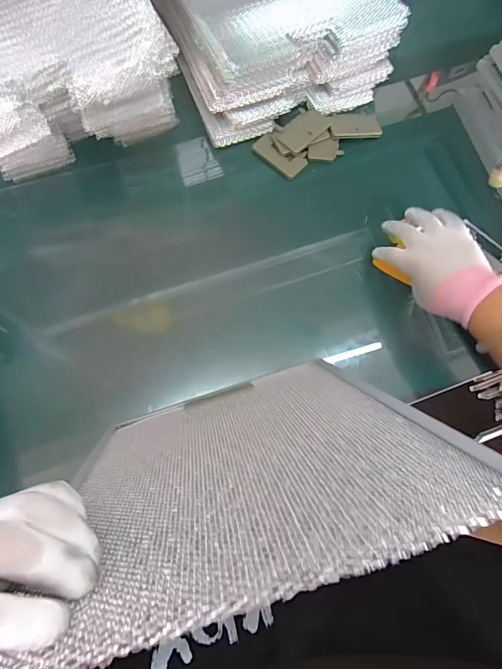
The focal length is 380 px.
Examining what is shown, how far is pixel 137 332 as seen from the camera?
0.952 m

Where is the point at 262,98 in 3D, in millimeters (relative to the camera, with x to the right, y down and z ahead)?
(17, -347, 555)

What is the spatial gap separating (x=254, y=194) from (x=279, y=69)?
0.322 meters

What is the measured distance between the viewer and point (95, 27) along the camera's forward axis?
0.415 metres

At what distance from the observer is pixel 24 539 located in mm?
174

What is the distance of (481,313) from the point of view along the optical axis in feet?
1.358

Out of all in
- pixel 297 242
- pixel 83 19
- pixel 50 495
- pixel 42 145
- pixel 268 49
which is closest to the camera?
pixel 50 495

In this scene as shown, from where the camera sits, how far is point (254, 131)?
594 mm

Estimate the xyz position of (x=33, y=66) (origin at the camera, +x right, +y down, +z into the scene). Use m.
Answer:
(-0.245, -0.302, 0.426)

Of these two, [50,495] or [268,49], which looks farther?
[268,49]

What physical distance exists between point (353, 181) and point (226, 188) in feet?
0.901

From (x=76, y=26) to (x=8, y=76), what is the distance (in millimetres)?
94

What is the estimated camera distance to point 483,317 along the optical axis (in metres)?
0.413

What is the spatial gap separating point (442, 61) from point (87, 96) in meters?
0.664

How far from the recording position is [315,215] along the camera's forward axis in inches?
34.20

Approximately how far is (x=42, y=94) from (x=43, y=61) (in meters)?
0.033

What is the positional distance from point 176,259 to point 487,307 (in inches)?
23.99

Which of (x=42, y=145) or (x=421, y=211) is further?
(x=42, y=145)

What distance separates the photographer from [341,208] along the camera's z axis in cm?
85.3

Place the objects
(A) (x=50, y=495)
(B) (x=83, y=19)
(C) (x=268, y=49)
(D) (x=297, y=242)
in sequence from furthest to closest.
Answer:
(D) (x=297, y=242)
(C) (x=268, y=49)
(B) (x=83, y=19)
(A) (x=50, y=495)

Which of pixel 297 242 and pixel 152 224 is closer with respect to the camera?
pixel 152 224

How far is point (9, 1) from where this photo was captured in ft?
1.409

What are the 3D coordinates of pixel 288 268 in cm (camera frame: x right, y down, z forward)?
(9.1, -16.1, 92.3)
